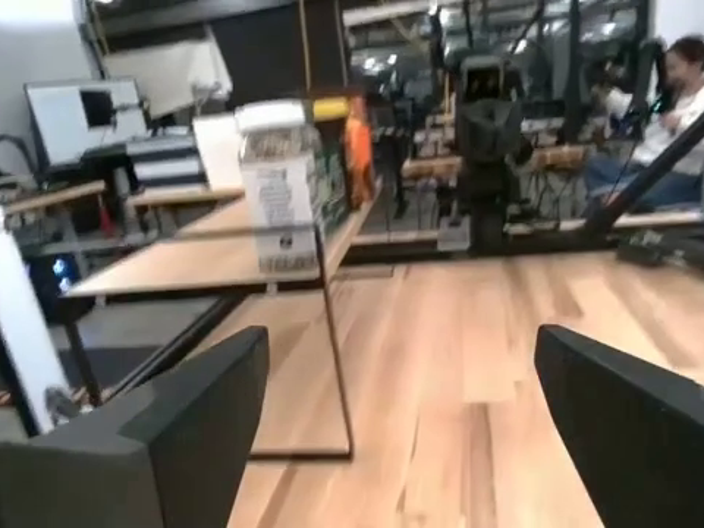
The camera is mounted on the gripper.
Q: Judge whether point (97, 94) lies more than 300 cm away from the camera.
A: yes
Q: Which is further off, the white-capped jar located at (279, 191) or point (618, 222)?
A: point (618, 222)
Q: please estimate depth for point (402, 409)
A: 40.0 cm
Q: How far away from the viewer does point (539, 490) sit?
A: 29.8 cm
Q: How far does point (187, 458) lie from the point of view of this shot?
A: 6.9 cm
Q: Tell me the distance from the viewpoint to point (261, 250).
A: 32.5 cm
